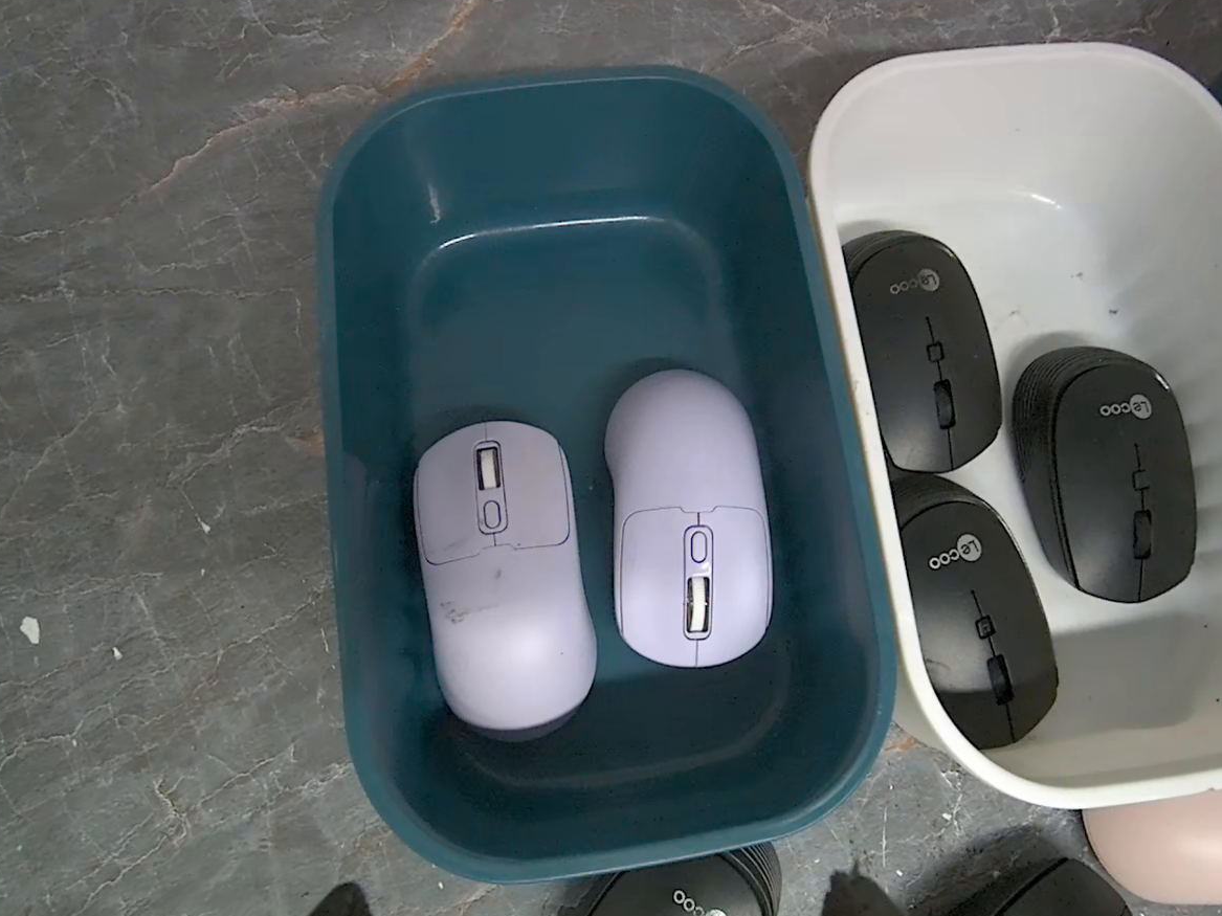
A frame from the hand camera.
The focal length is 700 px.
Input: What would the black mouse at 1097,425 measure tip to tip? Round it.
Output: 9 cm
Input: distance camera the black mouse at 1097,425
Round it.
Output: 27 cm
